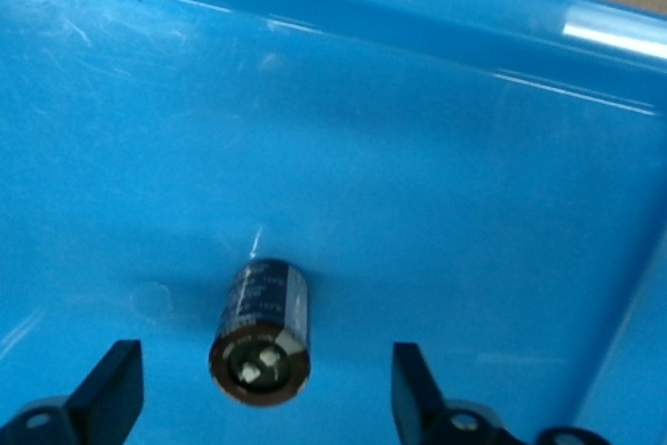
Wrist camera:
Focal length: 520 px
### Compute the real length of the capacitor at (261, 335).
49 millimetres.

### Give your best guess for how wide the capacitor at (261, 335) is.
28 millimetres.

